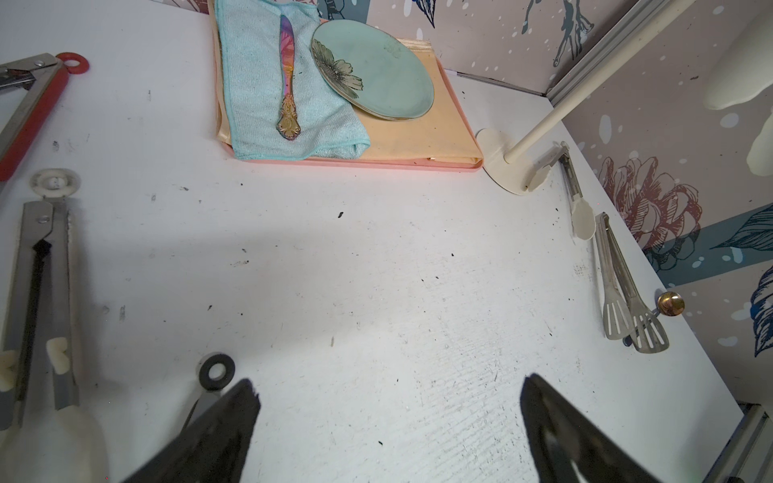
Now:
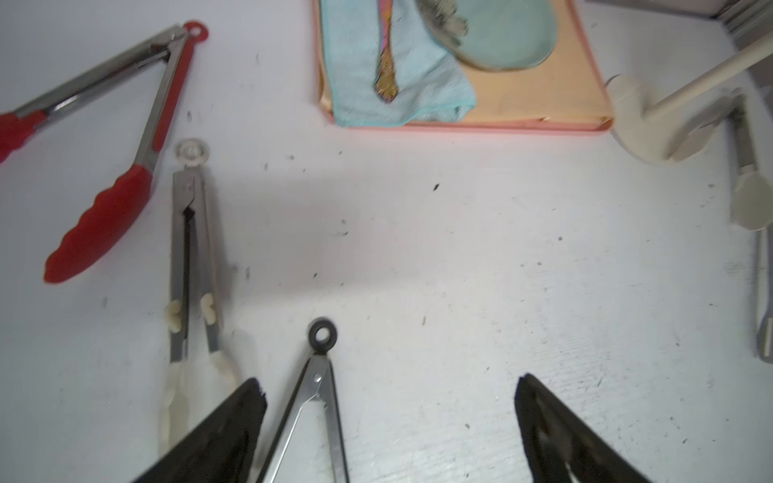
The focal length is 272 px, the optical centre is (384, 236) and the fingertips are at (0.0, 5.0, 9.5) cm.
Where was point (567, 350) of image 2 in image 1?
[466, 352]
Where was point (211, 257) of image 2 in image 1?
[71, 296]
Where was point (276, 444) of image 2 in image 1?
out of view
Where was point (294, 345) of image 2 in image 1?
[180, 388]
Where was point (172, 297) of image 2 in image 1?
[4, 347]
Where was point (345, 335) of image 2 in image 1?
[244, 367]
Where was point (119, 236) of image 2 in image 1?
out of view
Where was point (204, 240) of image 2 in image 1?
[62, 277]
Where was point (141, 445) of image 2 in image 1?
out of view
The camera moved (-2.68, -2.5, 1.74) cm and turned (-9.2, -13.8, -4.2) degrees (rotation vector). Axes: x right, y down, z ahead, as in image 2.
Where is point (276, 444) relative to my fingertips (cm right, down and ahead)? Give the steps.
Match in image 1: out of view, so can't triangulate
Depth by eye ≈ 19.2 cm
Right of the camera ≈ -7.6 cm
Down from the camera ≈ 13.8 cm
Offset = (right, down, depth) - fingertips = (-7.6, 13.8, 19.2) - (0.0, 5.0, 9.5) = (-7.6, 8.8, 9.7) cm
Between the fingers? no
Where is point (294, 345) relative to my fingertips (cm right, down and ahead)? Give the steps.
Match in image 1: (180, 388)
Lens distortion: small
With the camera's turn undone = (180, 388) rotated by (9.2, 13.8, 4.2) degrees = (270, 310)
Disparity in y = 310 - 345 = -35 px
Pixels from centre = 310 - 236 = 74 px
Depth = (focal length · move down - pixels from centre · move ahead) / disparity = (272 · (-2.5) - 74 · 1.74) / (-35) = (-680 - 128.76) / (-35) = -808.76 / (-35) = 23.1 cm
Right of the camera ≈ -7.7 cm
Down from the camera ≈ 8.8 cm
Offset = (right, down, depth) - fingertips = (-7.7, 8.8, 23.1) - (0.0, 5.0, 9.5) = (-7.7, 3.8, 13.6) cm
Between the fingers? no
